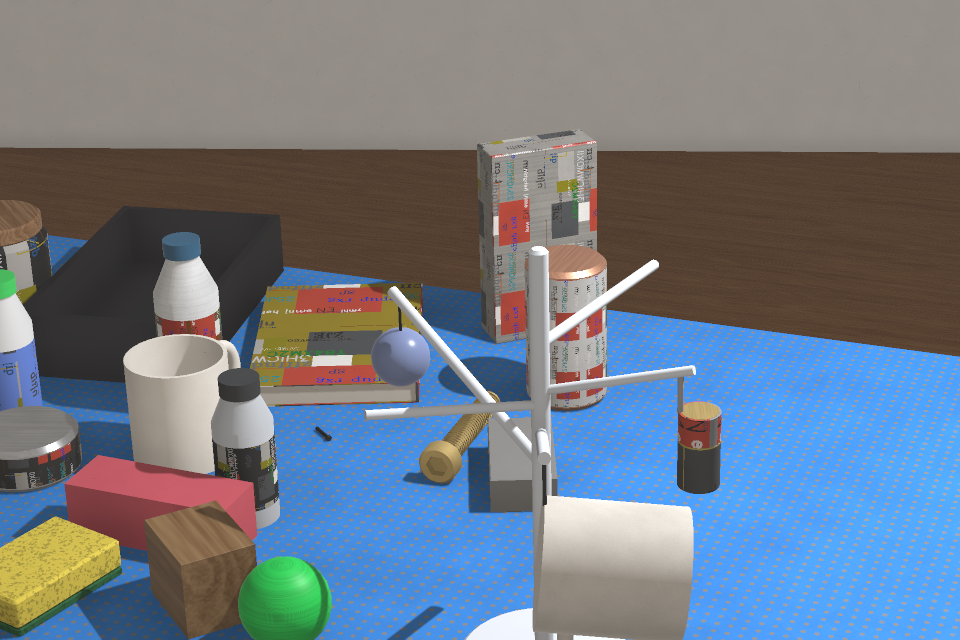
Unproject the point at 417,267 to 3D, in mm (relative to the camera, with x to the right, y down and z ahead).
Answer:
(-119, -100, 3933)

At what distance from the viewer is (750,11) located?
4348mm

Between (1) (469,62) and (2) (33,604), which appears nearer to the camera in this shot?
(2) (33,604)

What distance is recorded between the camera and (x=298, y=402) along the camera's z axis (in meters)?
1.70

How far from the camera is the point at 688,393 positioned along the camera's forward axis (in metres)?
1.70

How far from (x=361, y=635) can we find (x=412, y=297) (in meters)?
0.52

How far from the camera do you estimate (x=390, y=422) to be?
1.67 m

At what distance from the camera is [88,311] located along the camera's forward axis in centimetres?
187.6

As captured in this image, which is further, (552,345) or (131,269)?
(131,269)

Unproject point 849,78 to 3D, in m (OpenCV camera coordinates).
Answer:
(0.787, -0.514, 4.390)

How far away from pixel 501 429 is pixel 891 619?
351 millimetres

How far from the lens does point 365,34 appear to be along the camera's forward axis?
444.2 centimetres

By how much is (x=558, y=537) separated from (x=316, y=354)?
60.5 centimetres

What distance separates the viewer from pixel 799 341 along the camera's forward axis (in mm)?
1787

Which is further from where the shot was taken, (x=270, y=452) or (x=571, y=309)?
(x=571, y=309)

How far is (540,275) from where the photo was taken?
1.22 m

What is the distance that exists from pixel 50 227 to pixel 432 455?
2.75 metres
